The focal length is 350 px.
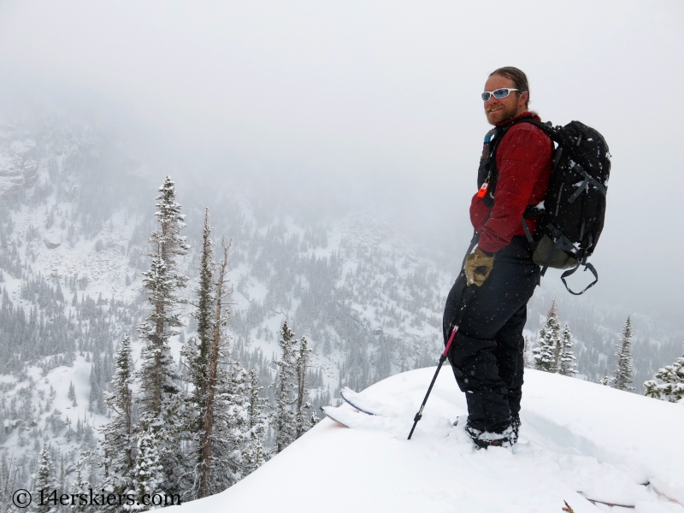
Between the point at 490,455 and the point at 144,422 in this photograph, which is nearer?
the point at 490,455

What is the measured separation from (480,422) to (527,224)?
1.77 metres

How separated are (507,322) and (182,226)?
1403 cm

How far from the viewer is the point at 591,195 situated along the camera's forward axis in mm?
2705

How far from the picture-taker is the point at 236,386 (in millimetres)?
15242

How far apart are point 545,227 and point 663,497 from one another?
2.28 m

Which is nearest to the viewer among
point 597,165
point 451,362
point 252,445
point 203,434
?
point 597,165

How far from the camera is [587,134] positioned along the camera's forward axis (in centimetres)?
277

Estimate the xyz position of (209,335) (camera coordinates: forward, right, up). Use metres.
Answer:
(14.20, -5.41, -3.22)

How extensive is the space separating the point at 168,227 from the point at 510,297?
1424 cm

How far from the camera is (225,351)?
13.6m

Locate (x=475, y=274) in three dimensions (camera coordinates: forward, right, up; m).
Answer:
(2.98, 1.14, -0.15)

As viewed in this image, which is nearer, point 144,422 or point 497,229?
point 497,229

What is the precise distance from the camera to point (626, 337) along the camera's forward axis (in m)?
30.5

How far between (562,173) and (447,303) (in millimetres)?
1415

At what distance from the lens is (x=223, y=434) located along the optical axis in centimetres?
1450

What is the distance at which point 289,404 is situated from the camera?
24781mm

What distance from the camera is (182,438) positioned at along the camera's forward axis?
1453 cm

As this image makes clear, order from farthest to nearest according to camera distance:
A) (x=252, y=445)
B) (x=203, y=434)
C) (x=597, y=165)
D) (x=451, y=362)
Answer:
(x=252, y=445) > (x=203, y=434) > (x=451, y=362) > (x=597, y=165)

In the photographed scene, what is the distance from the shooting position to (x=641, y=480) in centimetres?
287

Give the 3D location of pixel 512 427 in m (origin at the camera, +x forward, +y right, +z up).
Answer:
(3.17, 1.55, -1.55)

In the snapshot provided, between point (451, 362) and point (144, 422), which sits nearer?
point (451, 362)

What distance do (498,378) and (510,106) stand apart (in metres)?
2.40
